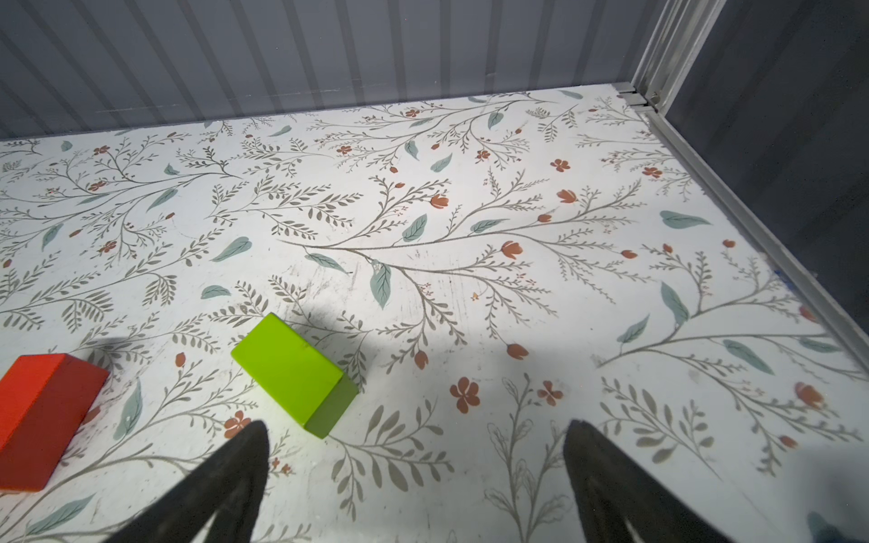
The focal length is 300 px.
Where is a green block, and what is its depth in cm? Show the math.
Location: (306, 383)
Endpoints: (249, 333), (340, 415)
Span in pixels = √((340 − 249)² + (415 − 333)²) = 122 px
Physical span ≈ 6.6 cm
Distance = focal length × physical span / span in pixels = 300 × 6.6 / 122 = 16.2 cm
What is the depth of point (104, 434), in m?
0.173
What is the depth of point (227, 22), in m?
0.359
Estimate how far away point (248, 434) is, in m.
0.118
